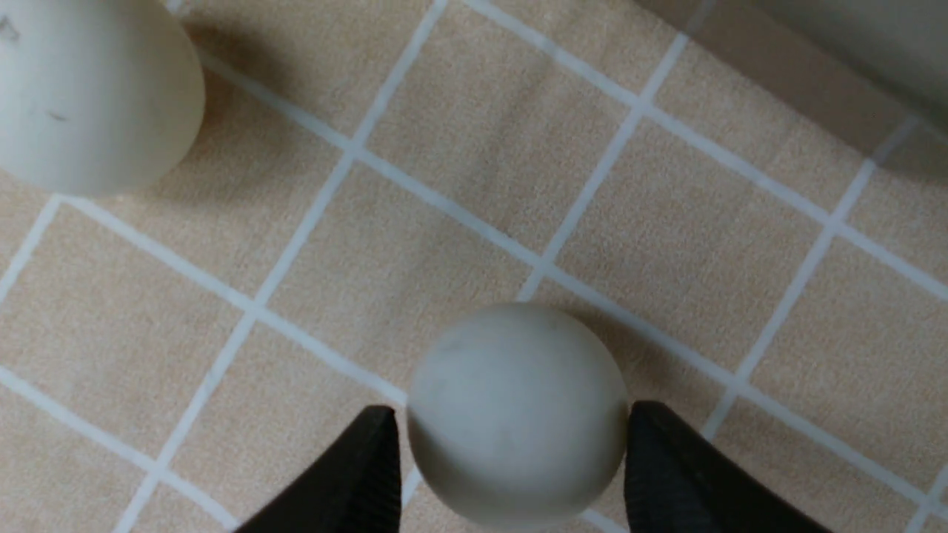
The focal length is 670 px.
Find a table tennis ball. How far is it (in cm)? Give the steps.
Pixel: (518, 398)
Opposite edges: (408, 417), (626, 417)
Apparent size = 626 - 408 = 218 px
Actual size ~ 3.7 cm
Depth = focal length * actual size / apparent size = 670 * 3.7 / 218 = 11.4 cm
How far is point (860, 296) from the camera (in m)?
0.142
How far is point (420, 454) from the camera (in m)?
0.114
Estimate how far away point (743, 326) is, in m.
0.142
